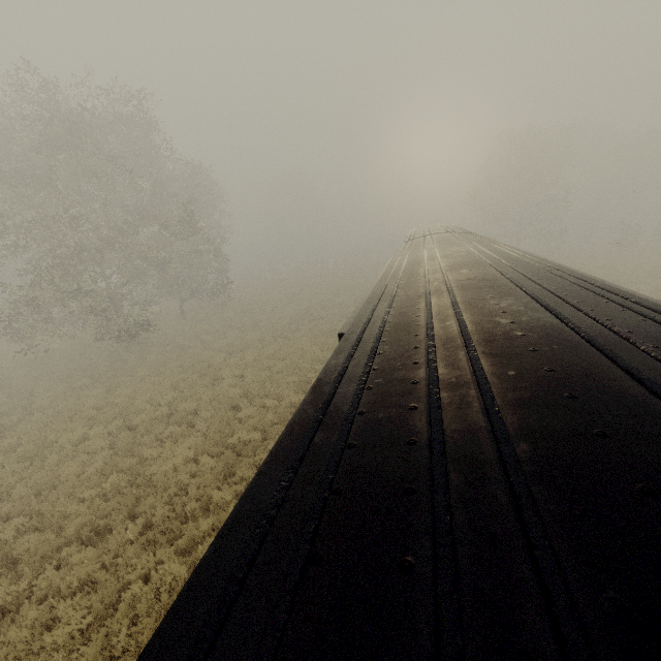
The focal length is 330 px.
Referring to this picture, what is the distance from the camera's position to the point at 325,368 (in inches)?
125

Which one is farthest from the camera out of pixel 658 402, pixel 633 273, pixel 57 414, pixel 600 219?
pixel 600 219

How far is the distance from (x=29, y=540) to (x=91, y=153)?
711 inches

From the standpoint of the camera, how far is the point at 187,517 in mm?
8672

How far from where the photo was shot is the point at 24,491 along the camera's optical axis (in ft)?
33.2

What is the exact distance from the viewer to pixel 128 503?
27.9 ft

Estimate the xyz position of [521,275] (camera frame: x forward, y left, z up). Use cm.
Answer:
(509, -294, 85)

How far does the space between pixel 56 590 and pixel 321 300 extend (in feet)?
84.4

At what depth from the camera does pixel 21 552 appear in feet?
25.4

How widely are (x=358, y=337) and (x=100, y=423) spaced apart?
13.7 m

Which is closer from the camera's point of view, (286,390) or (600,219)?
(286,390)

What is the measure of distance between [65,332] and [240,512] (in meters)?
24.6

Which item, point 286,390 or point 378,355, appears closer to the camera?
point 378,355

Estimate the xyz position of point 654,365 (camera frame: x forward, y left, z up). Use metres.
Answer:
(2.10, -2.06, -0.22)

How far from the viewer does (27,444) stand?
39.5ft

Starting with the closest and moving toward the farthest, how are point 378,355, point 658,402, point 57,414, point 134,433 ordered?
point 658,402 < point 378,355 < point 134,433 < point 57,414

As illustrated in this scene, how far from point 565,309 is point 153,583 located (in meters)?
8.77

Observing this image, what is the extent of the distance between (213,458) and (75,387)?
1196 cm

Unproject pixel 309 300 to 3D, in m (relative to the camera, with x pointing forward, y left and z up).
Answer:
(31.33, 2.01, 2.89)

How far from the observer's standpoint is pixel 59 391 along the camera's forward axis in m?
17.1

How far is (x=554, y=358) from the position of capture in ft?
7.40
